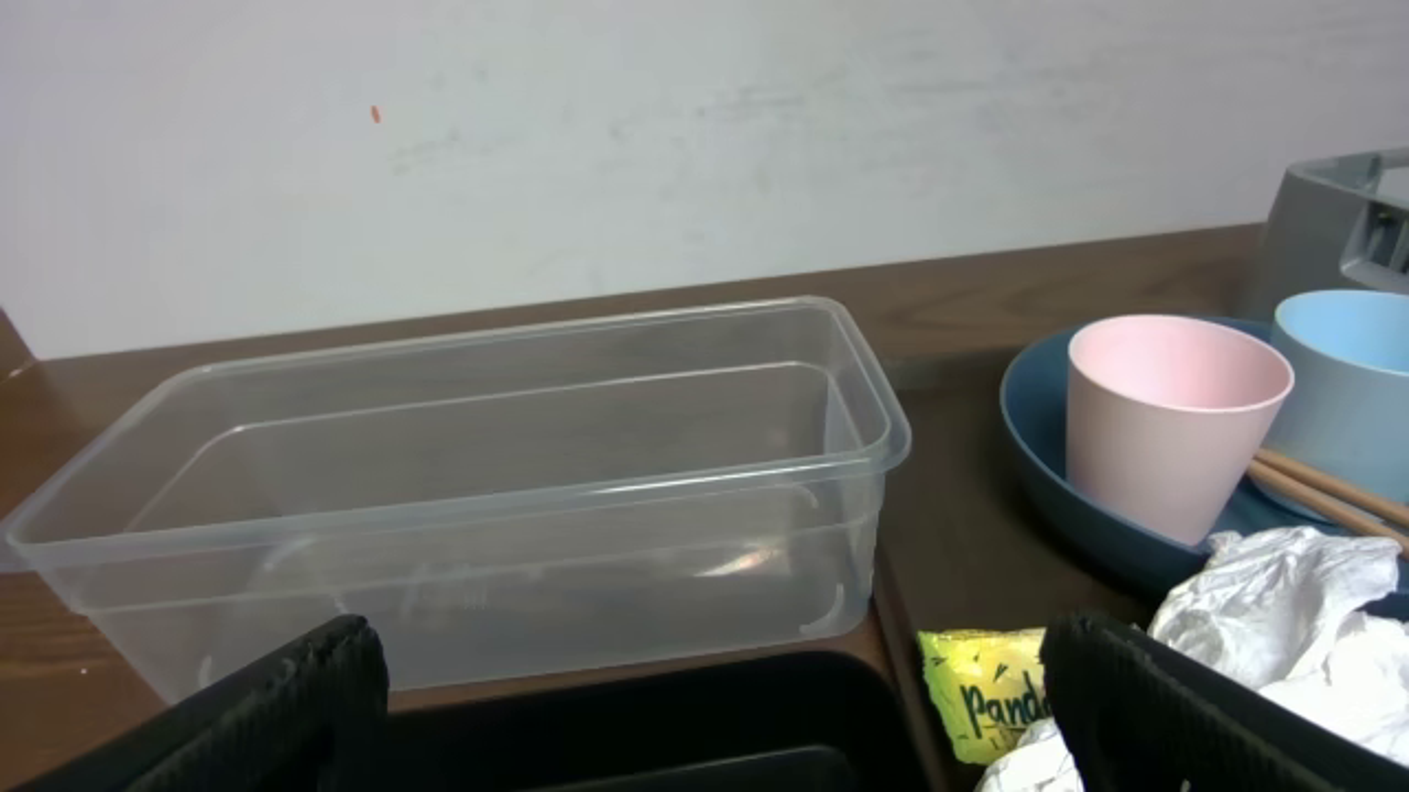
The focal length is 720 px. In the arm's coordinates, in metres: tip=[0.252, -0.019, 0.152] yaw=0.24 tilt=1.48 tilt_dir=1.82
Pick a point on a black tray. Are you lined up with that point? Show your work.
Black tray: pixel (661, 727)
Spot straight below the gripper: below the picture
Offset right in the picture ≈ -0.027 m
Offset up in the picture ≈ 0.089 m
Picture right, in the arm's axes = (cos(yaw), sin(yaw)) = (cos(0.24), sin(0.24)) = (0.971, 0.238)
Picture up, in the arm's axes = (-sin(yaw), cos(yaw)) = (-0.238, 0.971)
Move = offset right * picture right + offset up * picture up = -0.027 * (0.971, 0.238) + 0.089 * (-0.238, 0.971) = (-0.047, 0.080) m
Goal = tip + move = (0.252, -0.019) + (-0.047, 0.080) = (0.205, 0.061) m
Length of the move = sqrt((-0.047)^2 + 0.080^2) = 0.093 m
Lined up (within 0.02 m)? 0.093 >= 0.02, so no
